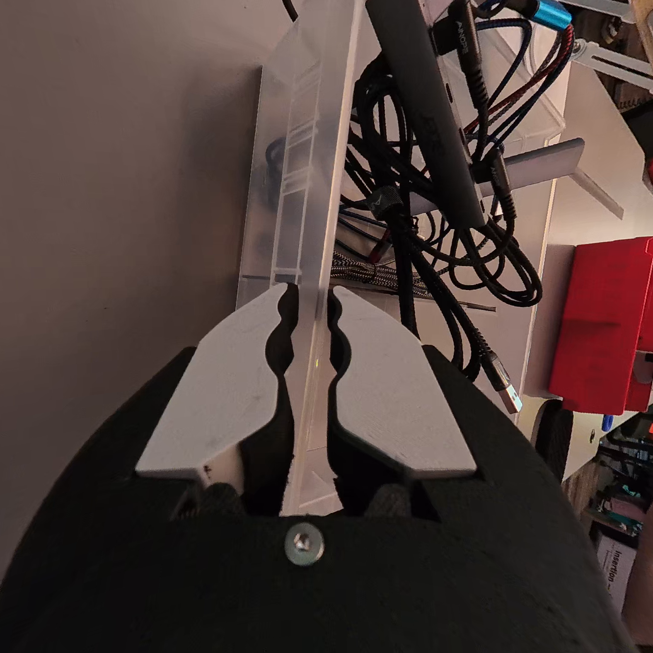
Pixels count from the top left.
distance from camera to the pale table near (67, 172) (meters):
0.15
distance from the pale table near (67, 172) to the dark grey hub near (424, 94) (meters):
0.17
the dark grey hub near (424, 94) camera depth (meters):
0.15
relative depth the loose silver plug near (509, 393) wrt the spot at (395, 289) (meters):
-0.12
